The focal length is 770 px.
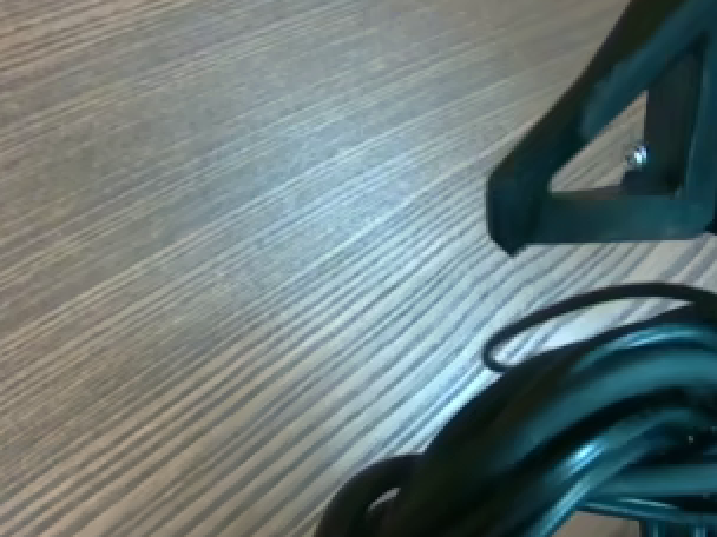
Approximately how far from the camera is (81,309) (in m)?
0.277

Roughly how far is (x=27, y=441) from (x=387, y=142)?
8.05 inches

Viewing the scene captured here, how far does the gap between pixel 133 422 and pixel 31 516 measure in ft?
0.152

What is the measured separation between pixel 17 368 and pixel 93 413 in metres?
0.030

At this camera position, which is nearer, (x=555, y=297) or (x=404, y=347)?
(x=404, y=347)

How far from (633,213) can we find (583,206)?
17 millimetres

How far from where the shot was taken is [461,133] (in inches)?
15.44

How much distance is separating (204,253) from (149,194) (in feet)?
0.100

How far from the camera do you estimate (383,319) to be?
0.345 m

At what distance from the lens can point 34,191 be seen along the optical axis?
27.7 centimetres

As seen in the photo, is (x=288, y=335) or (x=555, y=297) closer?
(x=288, y=335)

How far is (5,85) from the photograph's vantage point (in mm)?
279

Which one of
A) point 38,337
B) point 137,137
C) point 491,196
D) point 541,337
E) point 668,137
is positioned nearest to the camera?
point 491,196

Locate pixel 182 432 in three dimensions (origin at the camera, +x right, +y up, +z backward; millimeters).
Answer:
(-67, -62, -287)

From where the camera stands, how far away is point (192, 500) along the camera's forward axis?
0.283m

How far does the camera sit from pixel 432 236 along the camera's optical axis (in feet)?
1.211

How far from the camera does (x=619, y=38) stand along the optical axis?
159 millimetres

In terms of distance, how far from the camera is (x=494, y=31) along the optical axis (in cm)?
41.8

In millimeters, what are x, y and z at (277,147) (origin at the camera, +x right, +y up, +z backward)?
(-35, 51, -333)

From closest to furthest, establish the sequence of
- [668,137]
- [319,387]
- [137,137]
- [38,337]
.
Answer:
[668,137], [38,337], [137,137], [319,387]

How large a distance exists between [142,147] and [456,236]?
0.509ft

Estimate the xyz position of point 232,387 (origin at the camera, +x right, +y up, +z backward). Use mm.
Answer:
(-50, -47, -301)

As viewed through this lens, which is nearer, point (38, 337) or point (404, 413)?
point (38, 337)
